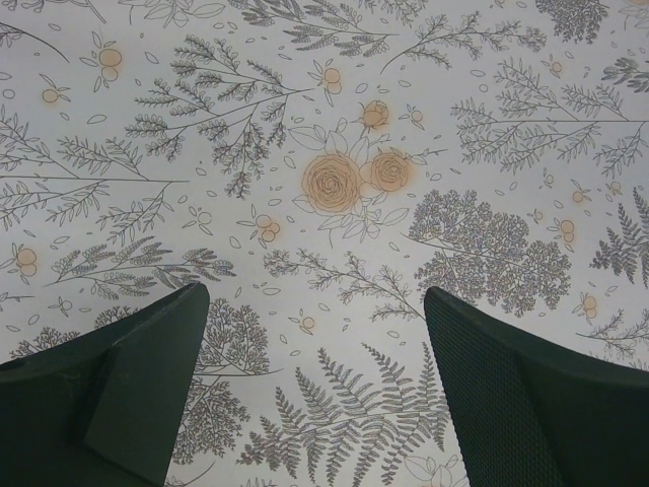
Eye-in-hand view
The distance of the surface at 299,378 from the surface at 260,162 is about 6 in.
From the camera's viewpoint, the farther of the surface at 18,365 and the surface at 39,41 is the surface at 39,41.
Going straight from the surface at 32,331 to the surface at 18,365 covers 8 in.
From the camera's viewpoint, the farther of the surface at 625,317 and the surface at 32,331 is the surface at 625,317.
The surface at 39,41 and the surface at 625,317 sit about 17 in from each other.
